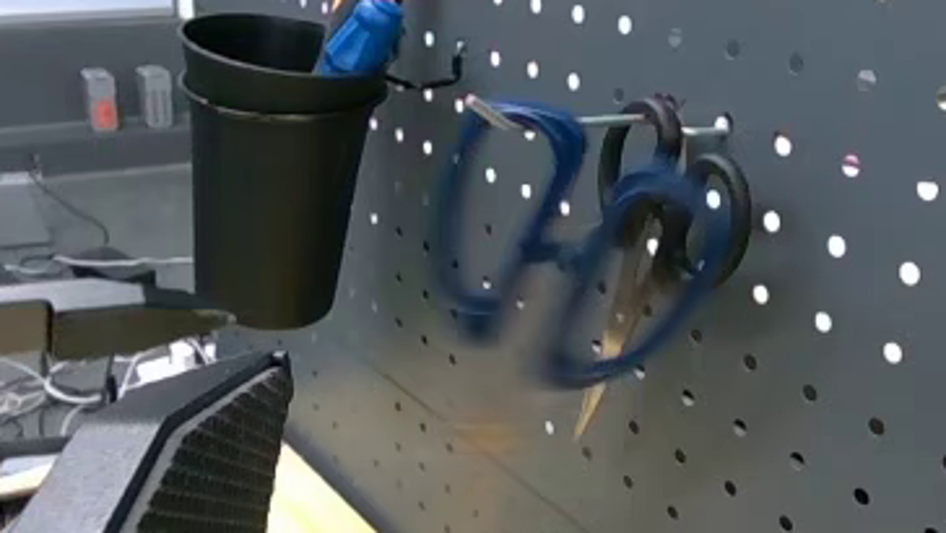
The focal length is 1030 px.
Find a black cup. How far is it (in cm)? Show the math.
Location: (276, 126)
Edges: (193, 171), (357, 171)
Size in the image = 357 - 193 = 164 px
True size: about 6.7 cm
Depth = focal length * true size / size in the image = 1030 * 6.7 / 164 = 42.1 cm
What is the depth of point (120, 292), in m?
0.301
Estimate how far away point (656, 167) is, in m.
0.309
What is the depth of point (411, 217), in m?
0.492
